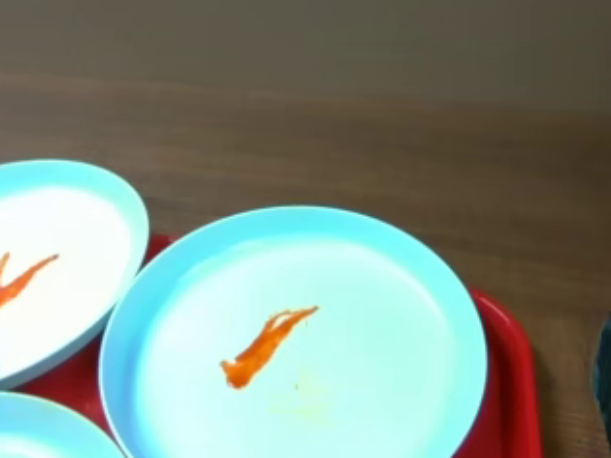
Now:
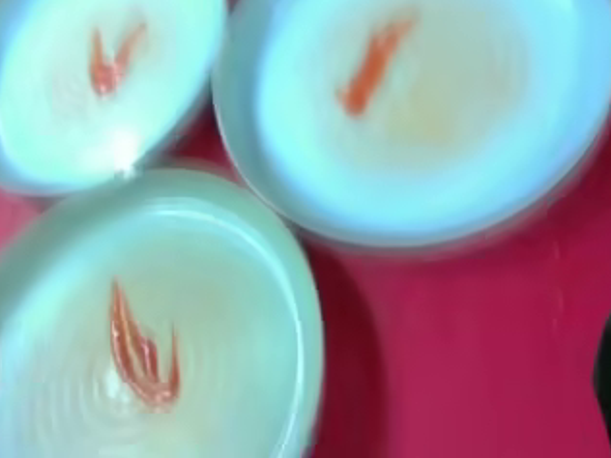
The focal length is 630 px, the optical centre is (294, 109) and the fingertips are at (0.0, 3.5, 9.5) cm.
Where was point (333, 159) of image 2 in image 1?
[203, 422]
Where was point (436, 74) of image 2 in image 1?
[321, 363]
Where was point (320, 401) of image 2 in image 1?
out of view
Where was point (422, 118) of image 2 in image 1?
[300, 402]
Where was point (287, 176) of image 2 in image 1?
[151, 430]
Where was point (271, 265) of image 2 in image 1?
out of view
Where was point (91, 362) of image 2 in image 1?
out of view
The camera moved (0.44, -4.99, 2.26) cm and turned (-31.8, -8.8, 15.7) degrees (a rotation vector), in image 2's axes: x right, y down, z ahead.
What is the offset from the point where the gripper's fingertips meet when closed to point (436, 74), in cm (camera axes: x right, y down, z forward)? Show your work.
Match in image 1: (321, 363)
Lens distortion: small
Without the rotation = (321, 363) rotated by (31.8, 8.8, -15.7) degrees = (435, -25)
Disparity in y = -25 − 74 = -99 px
Pixels from centre = -25 − 109 = -134 px
Depth = (focal length × move down − pixels from centre × move ahead) / disparity = (630 × (-4.99) − (-134) × 2.26) / (-99) = (-3143.7 − (-302.84)) / (-99) = -2840.86 / (-99) = 28.7 cm
Right of the camera = (x − centre x) × depth / focal length = (436 − 294) × 28.7 / 630 = 6.5 cm
Down from the camera = (y − centre y) × depth / focal length = (74 − 109) × 28.7 / 630 = -1.6 cm
From the fingertips = (right, down, depth) − fingertips = (6.5, -1.6, 28.7) − (0.0, 3.5, 9.5) = (6.5, -5.1, 19.2) cm
Would closing now pinch that exact spot? no
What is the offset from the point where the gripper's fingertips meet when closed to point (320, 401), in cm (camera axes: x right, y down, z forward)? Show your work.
Match in image 1: out of view, so can't triangulate
Depth ≈ 22.6 cm
Right of the camera = (x − centre x) × depth / focal length = (320 − 294) × 22.6 / 630 = 0.9 cm
Down from the camera = (y − centre y) × depth / focal length = (401 − 109) × 22.6 / 630 = 10.5 cm
From the fingertips = (right, down, depth) − fingertips = (0.9, 10.5, 22.6) − (0.0, 3.5, 9.5) = (0.9, 7.0, 13.1) cm
Would closing now pinch that exact spot? no
